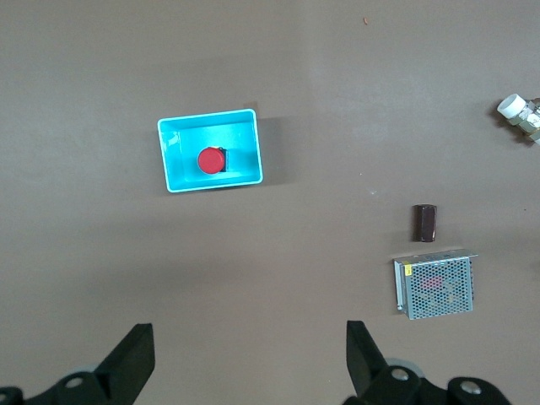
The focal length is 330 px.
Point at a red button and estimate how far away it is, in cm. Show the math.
Position in the image: (211, 160)
Edges: (197, 160), (224, 160)
Size in the image = 224 − 197 = 27 px
Real size ≈ 3.9 cm
Depth = focal length × real size / size in the image = 330 × 3.9 / 27 = 47.7 cm
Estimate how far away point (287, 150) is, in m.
0.547
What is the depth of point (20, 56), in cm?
52.5
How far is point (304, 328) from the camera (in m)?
0.594
